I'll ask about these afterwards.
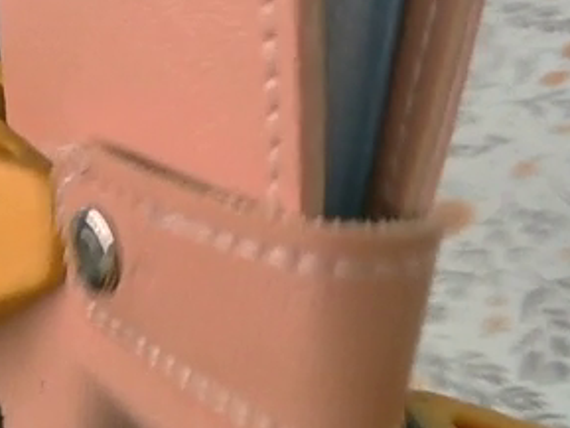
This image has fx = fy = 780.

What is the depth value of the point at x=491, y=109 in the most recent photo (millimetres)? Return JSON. {"result_mm": 661}
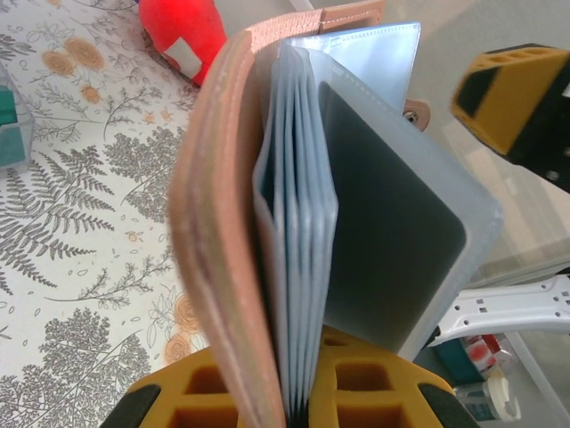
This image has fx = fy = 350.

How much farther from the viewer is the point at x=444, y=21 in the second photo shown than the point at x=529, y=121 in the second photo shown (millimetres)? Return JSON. {"result_mm": 387}
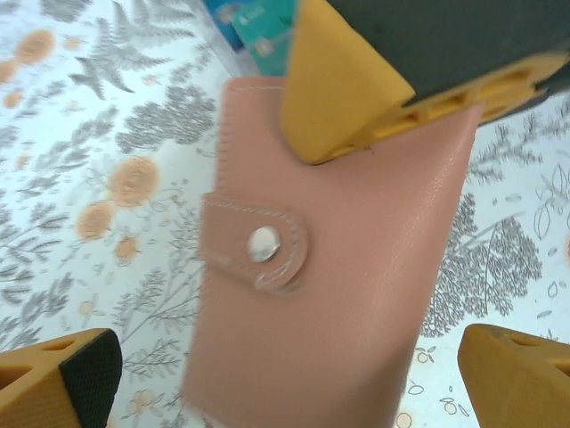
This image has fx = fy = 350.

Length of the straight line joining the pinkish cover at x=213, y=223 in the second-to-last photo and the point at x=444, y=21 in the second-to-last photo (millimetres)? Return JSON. {"result_mm": 682}
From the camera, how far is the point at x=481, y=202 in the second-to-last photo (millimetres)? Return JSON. {"result_mm": 62}
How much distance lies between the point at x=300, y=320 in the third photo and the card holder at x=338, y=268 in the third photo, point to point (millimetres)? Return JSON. {"result_mm": 17}
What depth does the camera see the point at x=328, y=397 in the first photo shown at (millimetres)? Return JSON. {"result_mm": 68}
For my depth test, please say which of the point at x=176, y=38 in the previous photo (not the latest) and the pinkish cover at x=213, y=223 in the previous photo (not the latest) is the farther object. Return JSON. {"result": "point at x=176, y=38 in the previous photo (not the latest)"}
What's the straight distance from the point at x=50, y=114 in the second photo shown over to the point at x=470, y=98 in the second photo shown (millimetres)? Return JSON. {"result_mm": 345}
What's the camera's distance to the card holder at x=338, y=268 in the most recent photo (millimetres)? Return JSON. {"result_mm": 92}
